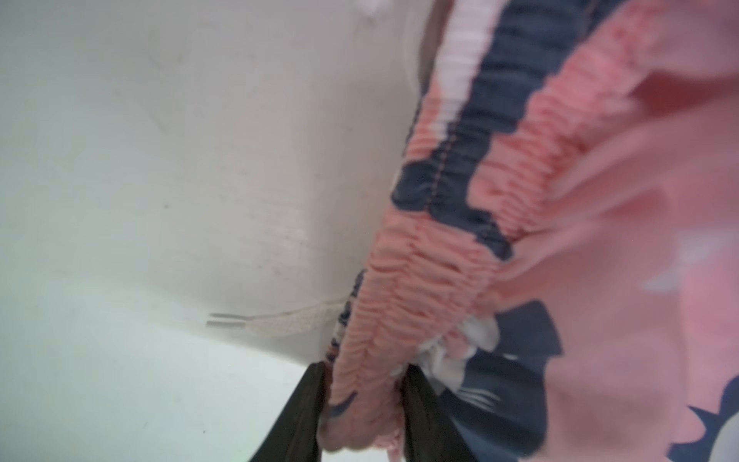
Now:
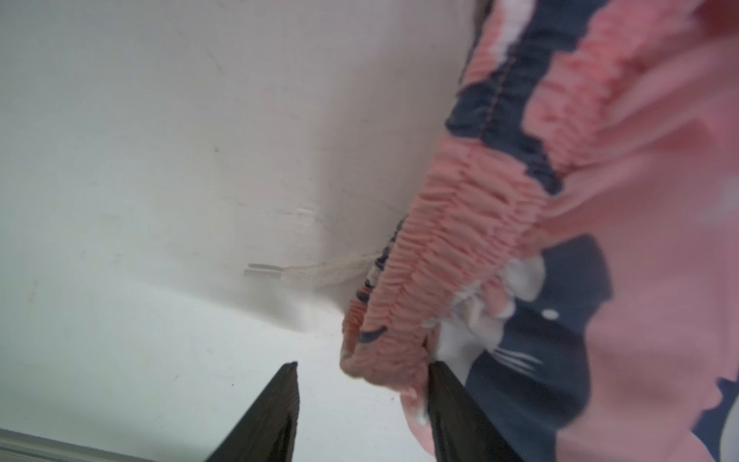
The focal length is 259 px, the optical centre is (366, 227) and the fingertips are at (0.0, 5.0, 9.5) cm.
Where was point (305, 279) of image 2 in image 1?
[271, 328]
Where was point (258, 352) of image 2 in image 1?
[232, 400]
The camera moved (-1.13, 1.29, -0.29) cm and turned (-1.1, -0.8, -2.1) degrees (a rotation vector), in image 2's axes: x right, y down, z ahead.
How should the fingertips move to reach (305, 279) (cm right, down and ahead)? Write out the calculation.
Match in image 1: (271, 328)
Lens distortion: small
Without the rotation = (271, 328) rotated by (1.1, 0.8, 2.1) degrees = (272, 318)
Shift in y = 318 - 279 = 39 px
Pixels from centre = 318 - 227 = 91 px
Depth = (focal length · move down - pixels from centre · move ahead) / shift = (259 · 1.29 - 91 · (-0.29)) / 39 = (334.11 - (-26.39)) / 39 = 360.5 / 39 = 9.2 cm
Right of the camera ≈ -2.2 cm
Down from the camera ≈ 1.7 cm
From the fingertips = (right, down, depth) - fingertips = (-2.2, 1.7, 9.2) - (0.0, 5.0, 9.5) = (-2.2, -3.3, -0.3) cm
Is that point where the fingertips would close? no
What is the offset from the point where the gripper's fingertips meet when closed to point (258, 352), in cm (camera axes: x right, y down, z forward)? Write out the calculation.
Match in image 1: (232, 400)
Lens distortion: small
Without the rotation = (232, 400) rotated by (1.1, 0.8, 2.1) degrees = (232, 387)
Shift in y = 387 - 352 = 35 px
Pixels from centre = 387 - 227 = 160 px
Depth = (focal length · move down - pixels from centre · move ahead) / shift = (259 · 1.29 - 160 · (-0.29)) / 35 = (334.11 - (-46.4)) / 35 = 380.51 / 35 = 10.9 cm
Right of the camera ≈ -4.6 cm
Down from the camera ≈ 4.9 cm
From the fingertips = (right, down, depth) - fingertips = (-4.6, 4.9, 10.9) - (0.0, 5.0, 9.5) = (-4.6, -0.1, 1.4) cm
Is that point where the fingertips would close? maybe
